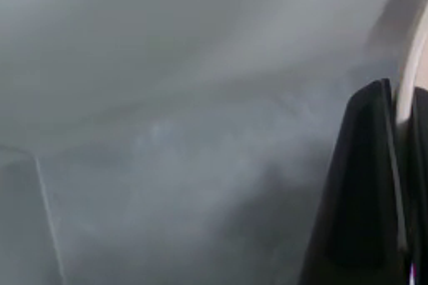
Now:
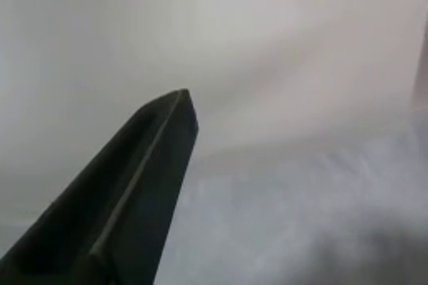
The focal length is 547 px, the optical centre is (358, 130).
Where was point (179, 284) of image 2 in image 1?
[138, 217]
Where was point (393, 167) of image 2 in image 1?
[329, 106]
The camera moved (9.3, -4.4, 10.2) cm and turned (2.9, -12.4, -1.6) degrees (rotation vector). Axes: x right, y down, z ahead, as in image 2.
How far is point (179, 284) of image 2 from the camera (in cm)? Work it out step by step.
In image 1: (138, 217)
Lens distortion: small
Without the rotation = (138, 217) rotated by (-2.9, 12.4, 1.6) degrees = (263, 235)
Shift in x = 263 − 179 = 84 px
Pixels from centre = 263 − 358 = -95 px
Depth = (focal length × move right − pixels from centre × move ahead) / shift = (547 × 9.3 − (-95) × 10.2) / 84 = (5087.1 − (-969)) / 84 = 6056.1 / 84 = 72.1 cm
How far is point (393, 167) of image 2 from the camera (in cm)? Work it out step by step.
In image 1: (329, 106)
Lens distortion: small
Without the rotation = (329, 106) rotated by (-2.9, 12.4, 1.6) degrees = (448, 135)
Shift in x = 448 − 393 = 55 px
Pixels from centre = 448 − 358 = 90 px
Depth = (focal length × move right − pixels from centre × move ahead) / shift = (547 × 9.3 − 90 × 10.2) / 55 = (5087.1 − 918) / 55 = 4169.1 / 55 = 75.8 cm
